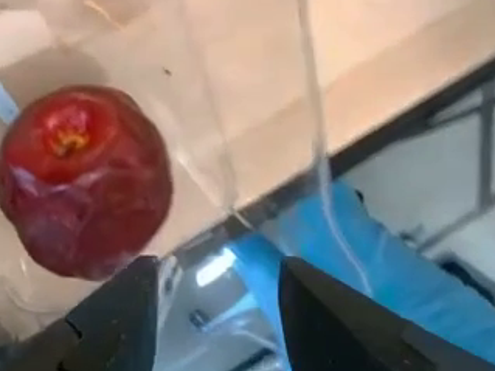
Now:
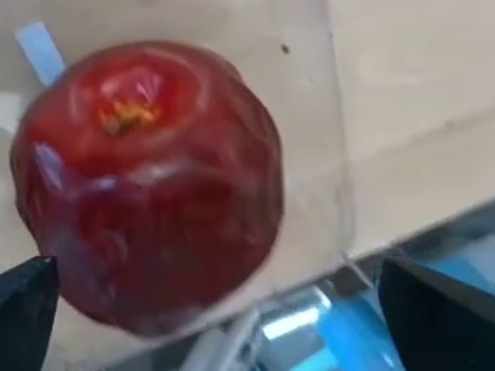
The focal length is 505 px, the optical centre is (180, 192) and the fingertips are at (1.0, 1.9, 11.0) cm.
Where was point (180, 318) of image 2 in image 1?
[117, 264]
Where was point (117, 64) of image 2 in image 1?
[56, 106]
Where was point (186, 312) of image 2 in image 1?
[120, 260]
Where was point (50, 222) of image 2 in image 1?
[29, 215]
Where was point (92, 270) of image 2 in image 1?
[59, 242]
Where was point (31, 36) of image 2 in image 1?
out of view
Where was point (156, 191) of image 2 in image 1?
[93, 188]
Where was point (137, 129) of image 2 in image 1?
[76, 151]
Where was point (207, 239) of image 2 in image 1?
[124, 213]
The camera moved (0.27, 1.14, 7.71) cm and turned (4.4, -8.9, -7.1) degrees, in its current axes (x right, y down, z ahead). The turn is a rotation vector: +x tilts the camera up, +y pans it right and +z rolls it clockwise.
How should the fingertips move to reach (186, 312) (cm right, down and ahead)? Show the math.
Match in image 1: (120, 260)
Lens distortion: small
With the camera's turn undone = (120, 260) rotated by (-4.4, 8.9, 7.1) degrees = (188, 296)
Parallax in y = 296 − 312 = -16 px
Pixels from centre = 296 − 192 = 104 px
Depth = (focal length × move down − pixels from centre × move ahead) / parallax = (505 × 1.14 − 104 × 7.71) / (-16) = (575.7 − 801.84) / (-16) = -226.14 / (-16) = 14.1 cm
Right of the camera = (x − centre x) × depth / focal length = (186 − 180) × 14.1 / 505 = 0.2 cm
Down from the camera = (y − centre y) × depth / focal length = (312 − 192) × 14.1 / 505 = 3.4 cm
Offset = (right, down, depth) − fingertips = (0.2, 3.4, 14.1) − (1.0, 1.9, 11.0) = (-0.8, 1.5, 3.1) cm
If I closed now, would that point be between the fingertips? no
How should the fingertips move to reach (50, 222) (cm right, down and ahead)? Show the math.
Match in image 1: (29, 215)
Lens distortion: small
With the camera's turn undone = (29, 215) rotated by (-4.4, 8.9, 7.1) degrees = (107, 239)
Parallax in x = 107 − 50 = 57 px
Pixels from centre = 107 − 180 = -73 px
Depth = (focal length × move right − pixels from centre × move ahead) / parallax = (505 × 0.27 − (-73) × 7.71) / 57 = (136.35 − (-562.83)) / 57 = 699.18 / 57 = 12.3 cm
Right of the camera = (x − centre x) × depth / focal length = (50 − 180) × 12.3 / 505 = -3.2 cm
Down from the camera = (y − centre y) × depth / focal length = (222 − 192) × 12.3 / 505 = 0.7 cm
Offset = (right, down, depth) − fingertips = (-3.2, 0.7, 12.3) − (1.0, 1.9, 11.0) = (-4.2, -1.2, 1.3) cm
If I closed now, would that point be between the fingertips? no
